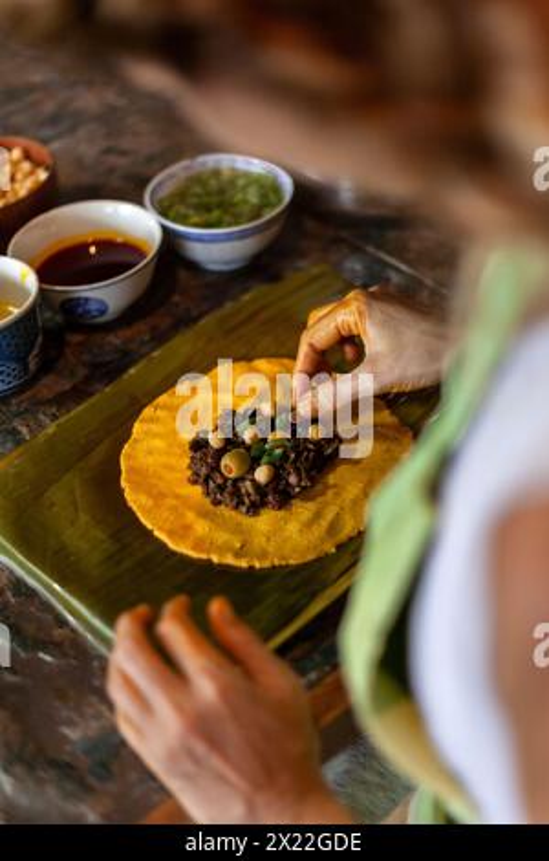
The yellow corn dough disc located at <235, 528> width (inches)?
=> ~6.2 inches
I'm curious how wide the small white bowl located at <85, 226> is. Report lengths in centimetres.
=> ~10.7 centimetres
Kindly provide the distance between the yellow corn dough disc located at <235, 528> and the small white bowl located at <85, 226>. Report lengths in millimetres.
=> ~316 millimetres
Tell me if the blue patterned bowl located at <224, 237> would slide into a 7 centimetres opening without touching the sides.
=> no
